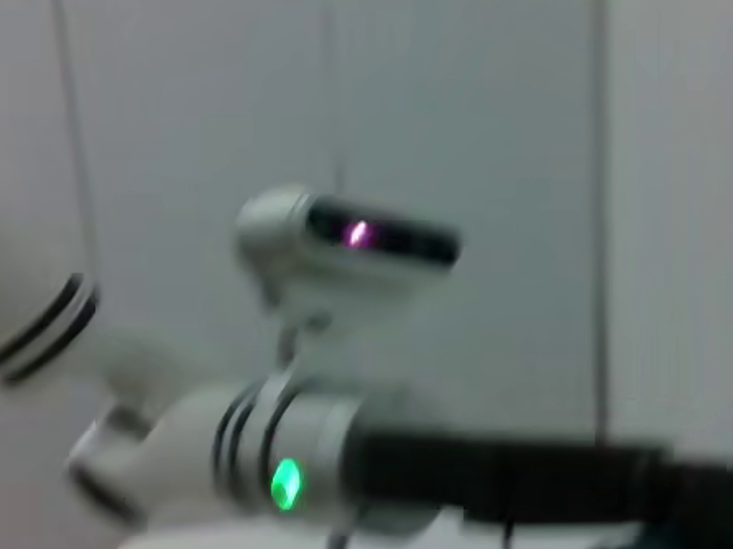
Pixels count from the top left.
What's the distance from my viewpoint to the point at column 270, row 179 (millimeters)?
1365

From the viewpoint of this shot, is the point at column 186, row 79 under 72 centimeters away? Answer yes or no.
No.

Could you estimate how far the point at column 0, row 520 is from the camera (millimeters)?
1372

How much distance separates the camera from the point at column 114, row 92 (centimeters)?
134.9

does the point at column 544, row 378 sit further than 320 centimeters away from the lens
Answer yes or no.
No.

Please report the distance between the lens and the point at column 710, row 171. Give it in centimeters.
100.2

